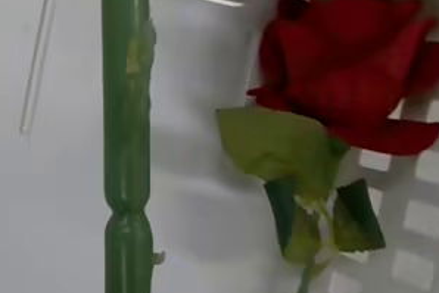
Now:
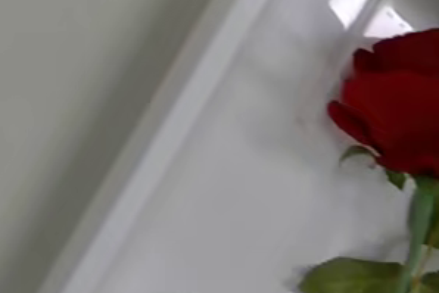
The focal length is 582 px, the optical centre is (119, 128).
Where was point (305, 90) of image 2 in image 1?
[15, 100]
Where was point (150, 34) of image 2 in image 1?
out of view
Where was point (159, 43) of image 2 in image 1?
out of view
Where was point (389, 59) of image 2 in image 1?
moved
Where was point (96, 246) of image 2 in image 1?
out of view
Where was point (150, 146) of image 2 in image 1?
out of view
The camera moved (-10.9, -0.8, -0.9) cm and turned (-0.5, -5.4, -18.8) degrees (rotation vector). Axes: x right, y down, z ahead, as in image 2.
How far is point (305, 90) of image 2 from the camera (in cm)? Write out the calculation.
In image 1: (15, 100)
Lens distortion: small
Corrected for the turn = (15, 100) rotated by (0.5, 5.4, 18.8) degrees = (85, 73)
Parallax in x = 85 − 305 = -220 px
Pixels from centre = 85 − 119 = -34 px
Depth = (focal length × move right − pixels from centre × move ahead) ÷ parallax = (582 × (-10.9) − (-34) × (-0.9)) ÷ (-220) = (-6343.8 − 30.6) ÷ (-220) = -6374.4 ÷ (-220) = 29.0 cm
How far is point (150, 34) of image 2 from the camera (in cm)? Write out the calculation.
In image 1: out of view, so can't triangulate
Estimated depth ≈ 27.8 cm
